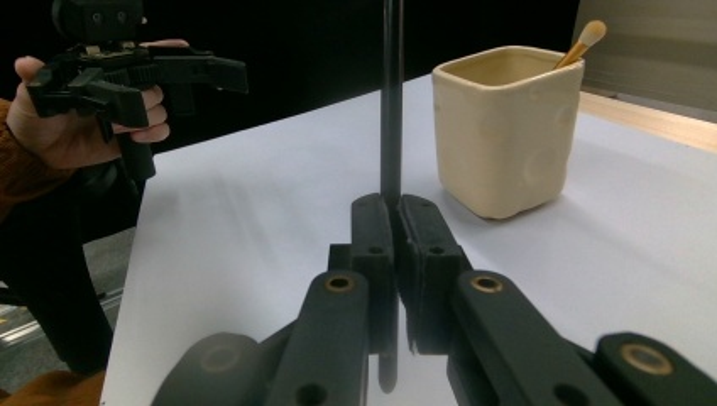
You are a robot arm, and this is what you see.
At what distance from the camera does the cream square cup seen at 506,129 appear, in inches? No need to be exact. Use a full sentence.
Seen from the camera, the cream square cup seen at 506,129 lies at a depth of 9 in.
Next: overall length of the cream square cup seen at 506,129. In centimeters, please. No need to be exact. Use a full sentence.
The actual length of the cream square cup seen at 506,129 is close to 14 cm.
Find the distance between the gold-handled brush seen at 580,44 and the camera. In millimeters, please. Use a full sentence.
The camera sees the gold-handled brush seen at 580,44 at a depth of 237 mm.
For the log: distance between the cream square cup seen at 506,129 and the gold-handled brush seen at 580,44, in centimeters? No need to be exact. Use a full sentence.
The segment joining the cream square cup seen at 506,129 and the gold-handled brush seen at 580,44 has a length of 7 cm.
